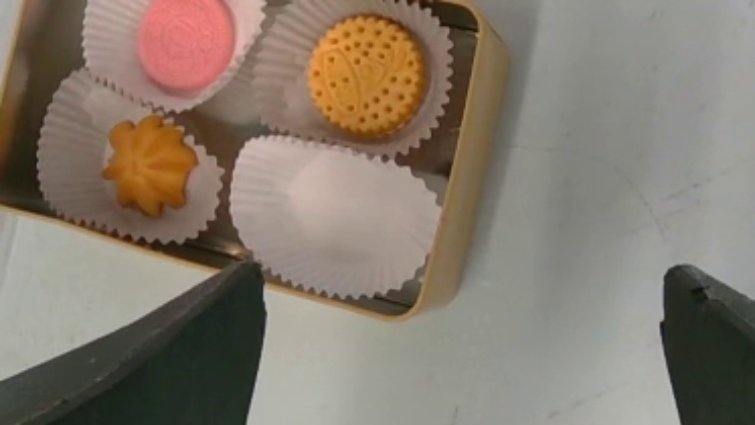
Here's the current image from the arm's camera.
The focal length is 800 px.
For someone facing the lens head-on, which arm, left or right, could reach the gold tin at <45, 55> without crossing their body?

Right

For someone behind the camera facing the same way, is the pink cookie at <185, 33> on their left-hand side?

Yes

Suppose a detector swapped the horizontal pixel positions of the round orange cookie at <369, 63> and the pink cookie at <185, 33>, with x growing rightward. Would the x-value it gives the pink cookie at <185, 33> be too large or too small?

Too large

